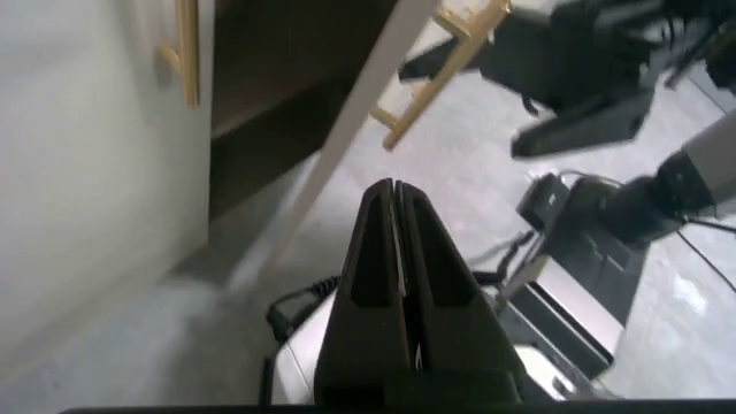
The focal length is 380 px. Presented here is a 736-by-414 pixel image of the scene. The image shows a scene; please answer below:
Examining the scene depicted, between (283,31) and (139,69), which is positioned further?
(283,31)

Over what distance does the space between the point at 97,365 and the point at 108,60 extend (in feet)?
1.95

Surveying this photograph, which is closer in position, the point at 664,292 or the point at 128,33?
the point at 128,33

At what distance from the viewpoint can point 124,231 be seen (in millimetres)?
396

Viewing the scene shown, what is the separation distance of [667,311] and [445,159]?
920 mm

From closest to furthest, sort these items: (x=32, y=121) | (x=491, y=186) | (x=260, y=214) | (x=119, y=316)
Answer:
(x=32, y=121)
(x=119, y=316)
(x=260, y=214)
(x=491, y=186)

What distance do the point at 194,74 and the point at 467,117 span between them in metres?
1.07

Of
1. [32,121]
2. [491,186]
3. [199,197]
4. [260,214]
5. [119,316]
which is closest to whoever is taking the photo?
[32,121]

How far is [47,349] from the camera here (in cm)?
48.9

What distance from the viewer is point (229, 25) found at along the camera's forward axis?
47.0cm

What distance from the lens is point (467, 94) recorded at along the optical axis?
1238 millimetres

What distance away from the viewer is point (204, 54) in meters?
0.27

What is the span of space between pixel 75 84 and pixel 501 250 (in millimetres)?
1054

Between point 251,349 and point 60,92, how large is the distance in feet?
1.98

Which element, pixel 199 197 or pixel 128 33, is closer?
pixel 128 33

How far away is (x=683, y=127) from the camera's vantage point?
1.71 metres

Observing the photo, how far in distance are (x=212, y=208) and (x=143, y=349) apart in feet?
0.88

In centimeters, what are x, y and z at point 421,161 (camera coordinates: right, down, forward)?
(14.9, -14.0, 105.6)

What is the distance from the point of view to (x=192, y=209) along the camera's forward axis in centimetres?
49.6

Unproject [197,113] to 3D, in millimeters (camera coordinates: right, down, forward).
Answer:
(-150, -86, 329)

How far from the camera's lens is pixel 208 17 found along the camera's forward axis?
24.7cm

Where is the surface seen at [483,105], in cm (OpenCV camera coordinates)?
(38.5, -35.6, 125.9)

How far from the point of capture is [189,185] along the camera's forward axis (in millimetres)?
429
